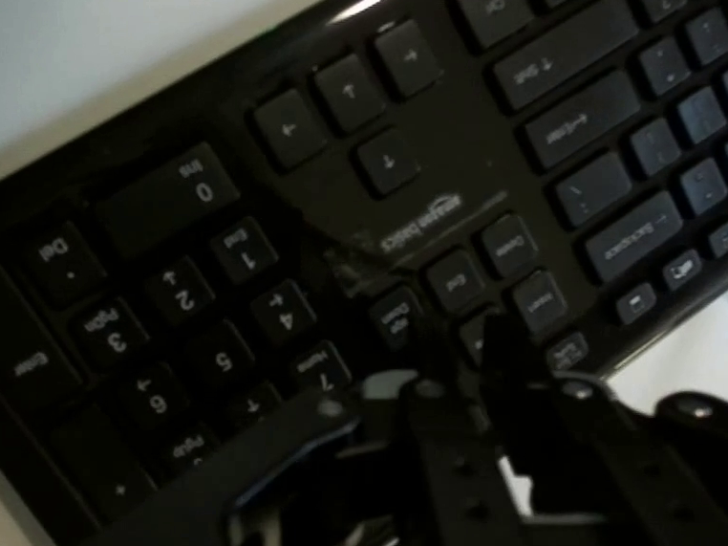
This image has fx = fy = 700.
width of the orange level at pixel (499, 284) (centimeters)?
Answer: not in this picture
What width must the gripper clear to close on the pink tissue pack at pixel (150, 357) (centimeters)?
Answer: not in the image
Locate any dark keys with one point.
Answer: (452, 281)
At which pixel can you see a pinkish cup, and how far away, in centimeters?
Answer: not visible
